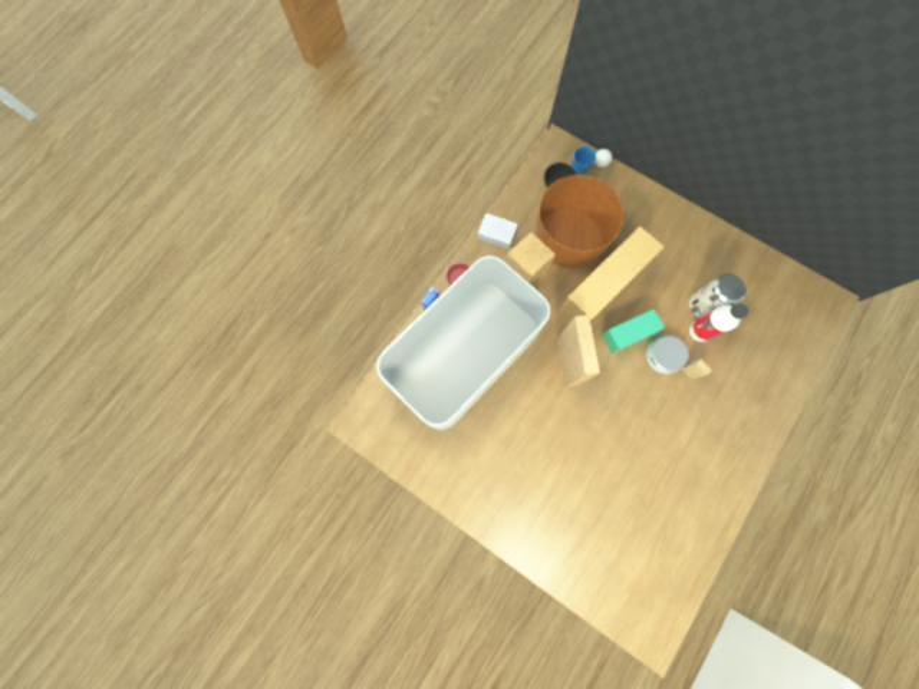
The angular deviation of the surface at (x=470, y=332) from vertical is 90 degrees.
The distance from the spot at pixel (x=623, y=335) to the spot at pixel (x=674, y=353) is 125 millimeters.
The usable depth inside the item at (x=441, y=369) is 147 millimeters.
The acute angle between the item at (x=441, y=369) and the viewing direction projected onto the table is 47 degrees.
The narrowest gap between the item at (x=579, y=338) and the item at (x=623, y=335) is 77 millimeters.
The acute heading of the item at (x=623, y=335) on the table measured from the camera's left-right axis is 25 degrees.
